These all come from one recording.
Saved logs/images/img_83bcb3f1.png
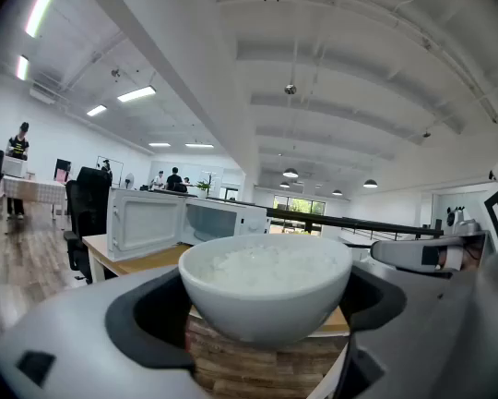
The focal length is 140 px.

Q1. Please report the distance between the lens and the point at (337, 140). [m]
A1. Around 3.86 m.

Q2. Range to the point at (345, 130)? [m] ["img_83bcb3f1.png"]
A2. Around 3.29 m.

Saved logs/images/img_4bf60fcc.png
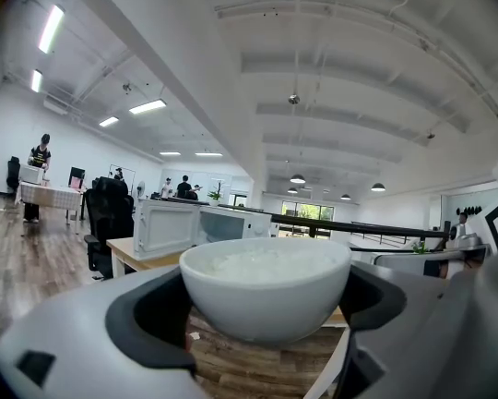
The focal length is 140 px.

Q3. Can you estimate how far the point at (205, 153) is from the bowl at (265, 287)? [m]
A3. Around 5.71 m.

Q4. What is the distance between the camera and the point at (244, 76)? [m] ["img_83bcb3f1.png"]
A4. Around 2.41 m.

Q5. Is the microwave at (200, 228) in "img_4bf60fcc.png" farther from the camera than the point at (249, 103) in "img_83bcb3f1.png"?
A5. No.

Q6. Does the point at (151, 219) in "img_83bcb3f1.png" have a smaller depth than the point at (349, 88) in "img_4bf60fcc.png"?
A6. Yes.

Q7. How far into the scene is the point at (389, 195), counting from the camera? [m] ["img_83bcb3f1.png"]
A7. Around 3.94 m.

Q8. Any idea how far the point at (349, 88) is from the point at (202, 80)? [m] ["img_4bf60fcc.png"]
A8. Around 2.76 m.

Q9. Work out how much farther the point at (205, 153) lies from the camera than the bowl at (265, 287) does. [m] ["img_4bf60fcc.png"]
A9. Around 5.14 m.

